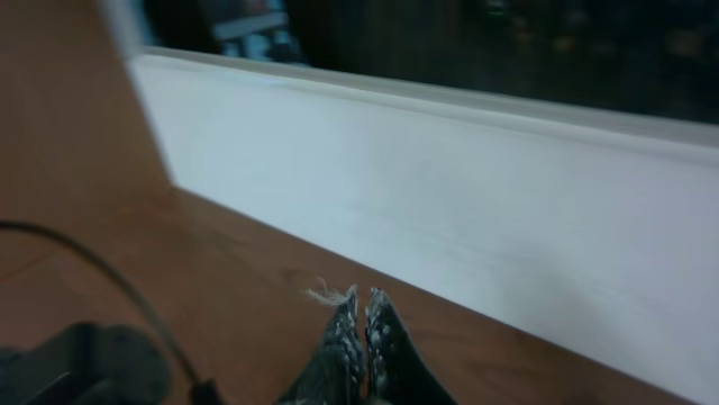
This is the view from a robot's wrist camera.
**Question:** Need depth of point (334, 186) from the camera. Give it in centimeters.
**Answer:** About 69.2 cm.

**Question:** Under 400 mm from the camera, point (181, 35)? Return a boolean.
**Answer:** False

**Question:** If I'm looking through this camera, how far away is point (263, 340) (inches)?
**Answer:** It's 24.9 in away.

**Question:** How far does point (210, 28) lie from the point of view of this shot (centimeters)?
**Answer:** The camera is 83.1 cm from point (210, 28).

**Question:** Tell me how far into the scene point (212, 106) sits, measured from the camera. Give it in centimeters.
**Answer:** I'd say 76.9 cm.

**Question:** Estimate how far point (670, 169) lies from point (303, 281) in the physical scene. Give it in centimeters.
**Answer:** Around 60.1 cm.

